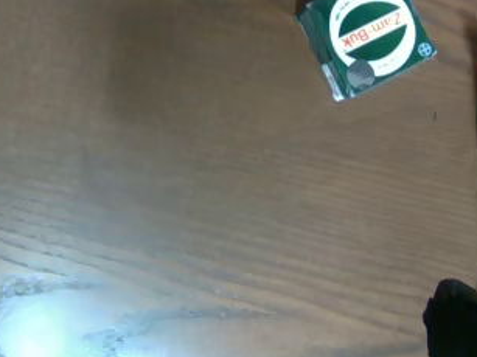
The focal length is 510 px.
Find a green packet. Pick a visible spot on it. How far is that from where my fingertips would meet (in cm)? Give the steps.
Where the fingertips would meet: at (176, 310), depth ≈ 9.5 cm
Green packet: at (369, 39), depth ≈ 30.5 cm
Ahead = object depth − fingertip depth = 30.5 − 9.5 = 21.0 cm
Right of the fingertips ≈ 11.5 cm
Down from the fingertips ≈ -9.0 cm
Straight-line distance = √(ahead² + right² + down²) = √(21.0² + 11.5² + (-9.0)²) = 25.6 cm
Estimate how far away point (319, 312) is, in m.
0.32
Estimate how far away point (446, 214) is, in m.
0.33
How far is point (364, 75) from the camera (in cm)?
30.3
